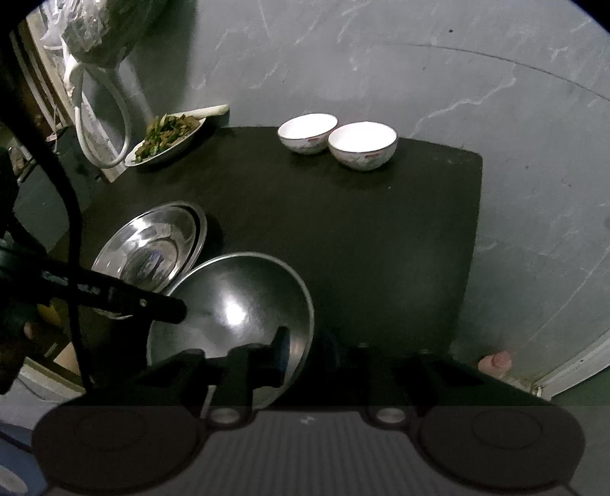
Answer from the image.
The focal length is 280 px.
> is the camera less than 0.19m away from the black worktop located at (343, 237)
No.
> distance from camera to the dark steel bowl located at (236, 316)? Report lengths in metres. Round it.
Approximately 0.20m.
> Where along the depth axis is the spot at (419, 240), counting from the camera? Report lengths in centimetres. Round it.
Approximately 25cm.
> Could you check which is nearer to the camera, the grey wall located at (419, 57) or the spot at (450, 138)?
The grey wall located at (419, 57).
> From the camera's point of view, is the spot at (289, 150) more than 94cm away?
No.
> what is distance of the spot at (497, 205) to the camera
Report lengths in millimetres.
Approximately 370mm.
